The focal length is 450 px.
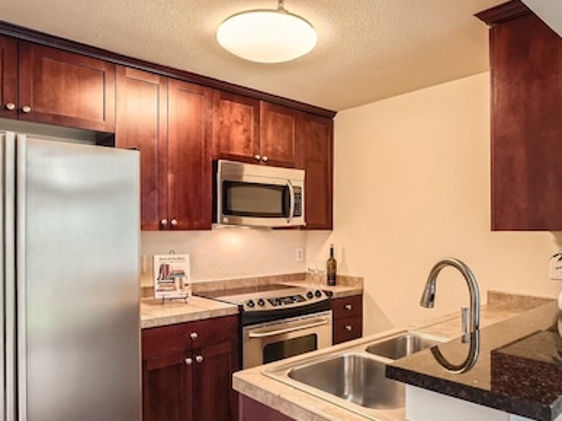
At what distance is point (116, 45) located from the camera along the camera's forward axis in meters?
2.46

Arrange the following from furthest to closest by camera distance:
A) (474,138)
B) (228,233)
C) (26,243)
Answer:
(228,233) > (474,138) > (26,243)

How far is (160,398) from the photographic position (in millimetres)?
2316

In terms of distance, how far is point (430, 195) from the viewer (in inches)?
120

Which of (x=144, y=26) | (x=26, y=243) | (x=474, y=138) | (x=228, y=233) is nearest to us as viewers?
(x=26, y=243)

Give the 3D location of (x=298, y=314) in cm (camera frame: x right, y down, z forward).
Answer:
(11, 67, 286)

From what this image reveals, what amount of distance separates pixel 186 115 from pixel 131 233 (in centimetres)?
104

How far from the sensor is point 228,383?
2569mm

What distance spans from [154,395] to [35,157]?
1.28 meters

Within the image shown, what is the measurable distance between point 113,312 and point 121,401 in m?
0.42

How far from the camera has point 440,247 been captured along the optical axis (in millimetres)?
2973

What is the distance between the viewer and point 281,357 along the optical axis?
9.10 feet

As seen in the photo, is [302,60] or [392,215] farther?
[392,215]

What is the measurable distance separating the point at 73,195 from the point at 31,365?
72 centimetres

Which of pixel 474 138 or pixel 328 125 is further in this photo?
pixel 328 125

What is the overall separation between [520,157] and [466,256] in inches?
40.4

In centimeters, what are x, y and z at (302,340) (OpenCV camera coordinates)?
(14, 85, 288)

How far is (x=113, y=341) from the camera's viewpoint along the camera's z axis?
6.72 ft

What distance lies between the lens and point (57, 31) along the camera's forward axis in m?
2.30

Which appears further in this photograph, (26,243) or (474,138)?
(474,138)

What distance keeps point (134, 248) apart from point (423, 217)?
1934 mm

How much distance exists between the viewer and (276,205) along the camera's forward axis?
3272 millimetres

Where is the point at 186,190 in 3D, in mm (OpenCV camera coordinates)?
(-586, -117, 2867)
